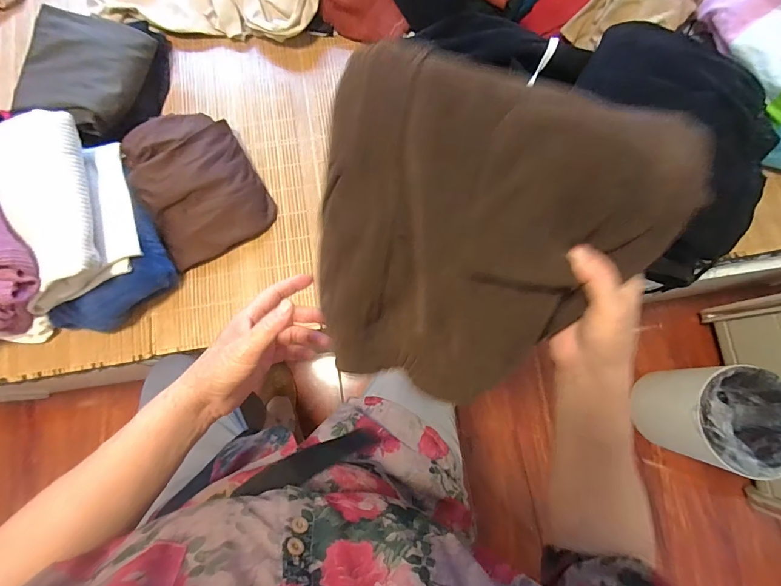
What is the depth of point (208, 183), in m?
0.635
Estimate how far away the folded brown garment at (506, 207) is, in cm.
27.8
